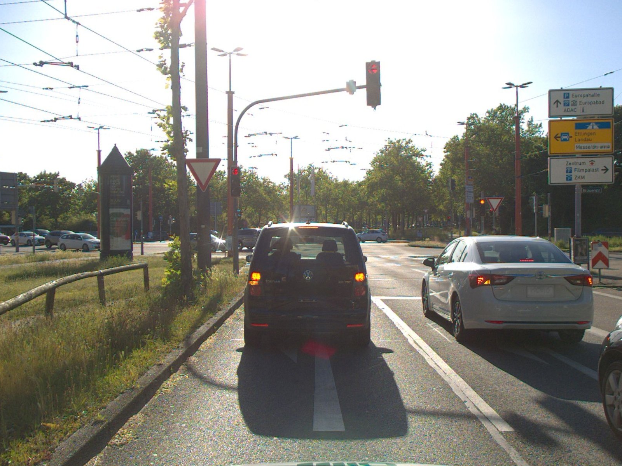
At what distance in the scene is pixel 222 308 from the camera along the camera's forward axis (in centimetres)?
1130

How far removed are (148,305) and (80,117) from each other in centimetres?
1322

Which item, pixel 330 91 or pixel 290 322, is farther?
pixel 330 91

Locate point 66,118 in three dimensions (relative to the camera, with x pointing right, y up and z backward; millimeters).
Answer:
(-8447, 3775, -21708)

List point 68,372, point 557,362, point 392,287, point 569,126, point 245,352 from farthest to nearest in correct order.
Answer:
point 569,126 → point 392,287 → point 245,352 → point 557,362 → point 68,372

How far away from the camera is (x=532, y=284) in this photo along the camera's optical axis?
26.8 ft

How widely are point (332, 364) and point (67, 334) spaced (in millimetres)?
3010

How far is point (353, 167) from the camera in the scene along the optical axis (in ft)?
134

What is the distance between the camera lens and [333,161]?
3681 centimetres

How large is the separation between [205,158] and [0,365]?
9822mm

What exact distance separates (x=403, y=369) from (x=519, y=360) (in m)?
1.58

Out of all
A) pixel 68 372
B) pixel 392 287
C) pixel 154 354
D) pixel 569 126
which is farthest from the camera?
pixel 569 126

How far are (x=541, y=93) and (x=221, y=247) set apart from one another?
30181 millimetres

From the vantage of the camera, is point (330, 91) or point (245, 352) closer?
point (245, 352)

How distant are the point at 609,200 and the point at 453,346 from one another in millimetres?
64996

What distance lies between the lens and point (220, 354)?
7851mm

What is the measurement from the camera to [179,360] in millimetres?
6924

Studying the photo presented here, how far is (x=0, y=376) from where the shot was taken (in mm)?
5022

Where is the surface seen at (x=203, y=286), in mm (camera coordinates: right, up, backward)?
(-2156, -1030, -12624)

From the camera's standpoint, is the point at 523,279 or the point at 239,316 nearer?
the point at 523,279

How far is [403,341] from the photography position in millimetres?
8865

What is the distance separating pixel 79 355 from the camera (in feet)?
20.5

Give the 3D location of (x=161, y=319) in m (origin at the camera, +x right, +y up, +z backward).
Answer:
(-2.14, -1.19, -9.01)
